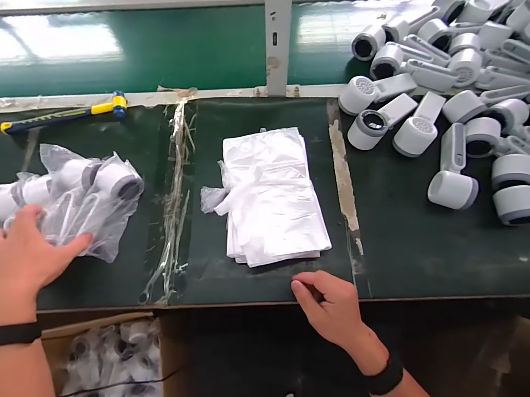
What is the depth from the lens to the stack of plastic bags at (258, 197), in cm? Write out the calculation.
Edges: (243, 136), (275, 262)
True span across the line of sight: about 21.9 cm
Span in the image = sqrt((275 - 243)^2 + (262 - 136)^2) = 130 px
Focal length: about 280 px
Distance from the camera = focal length * true span / span in the image = 280 * 21.9 / 130 = 47.2 cm
